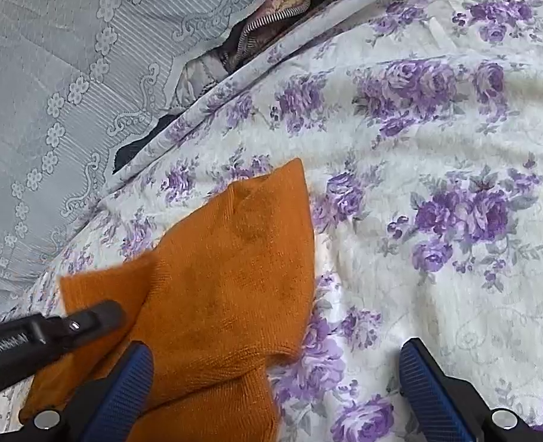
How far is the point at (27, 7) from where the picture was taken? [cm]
Depth: 44.4 cm.
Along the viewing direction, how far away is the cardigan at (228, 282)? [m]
I'd say 0.177 m.
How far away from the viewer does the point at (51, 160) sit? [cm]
63.1 cm.
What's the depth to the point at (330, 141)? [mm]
Around 230 mm.
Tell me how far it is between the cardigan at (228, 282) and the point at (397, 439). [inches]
Roughly 4.4 in.
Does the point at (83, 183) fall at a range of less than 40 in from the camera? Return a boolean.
true
